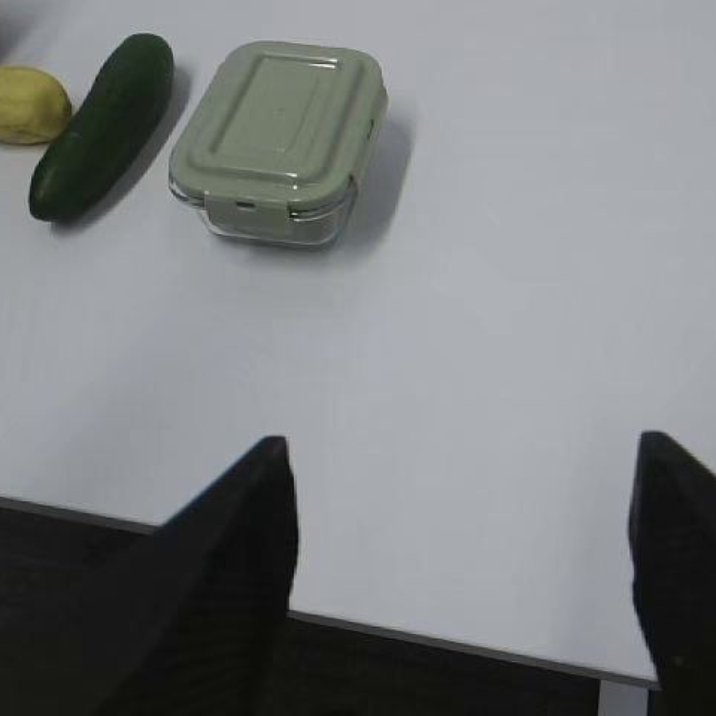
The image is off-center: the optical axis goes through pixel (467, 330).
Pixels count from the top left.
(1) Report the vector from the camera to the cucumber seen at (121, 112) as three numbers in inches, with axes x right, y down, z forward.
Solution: (-8.5, -5.4, 18.2)
